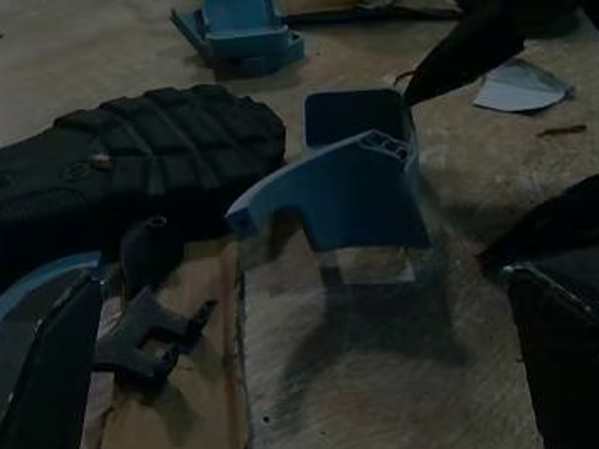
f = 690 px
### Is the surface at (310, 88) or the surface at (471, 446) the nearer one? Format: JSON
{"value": "surface at (471, 446)"}

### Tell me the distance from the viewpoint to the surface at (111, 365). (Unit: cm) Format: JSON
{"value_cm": 21.0}

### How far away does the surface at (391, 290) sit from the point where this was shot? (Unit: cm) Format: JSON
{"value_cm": 24.5}

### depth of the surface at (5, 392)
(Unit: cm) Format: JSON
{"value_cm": 7.2}

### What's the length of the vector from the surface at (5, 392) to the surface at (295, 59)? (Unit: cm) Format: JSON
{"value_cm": 36.5}

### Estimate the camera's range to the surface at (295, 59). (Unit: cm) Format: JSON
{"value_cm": 41.6}

